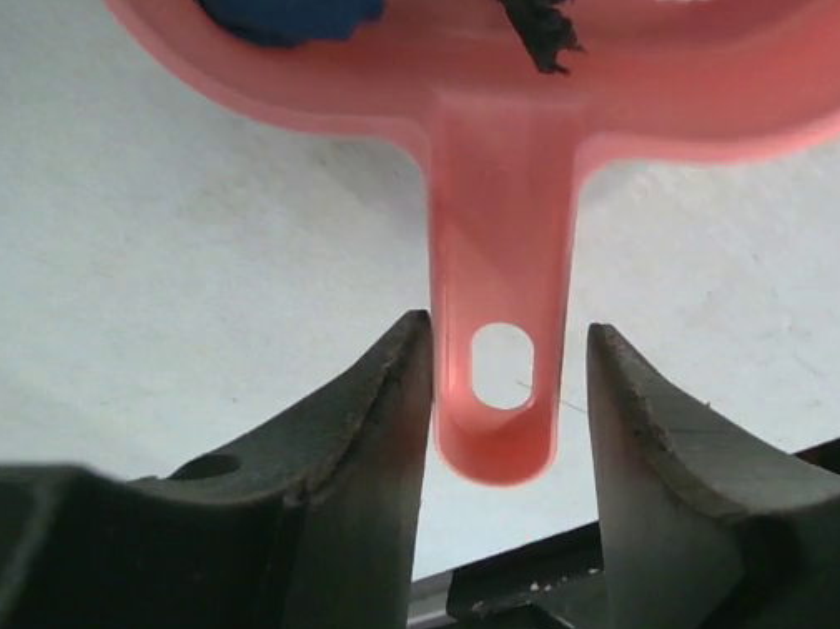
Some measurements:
The Euclidean distance from the gripper fingertips to the pink dustpan at pixel [734, 77] is 6.8 centimetres.
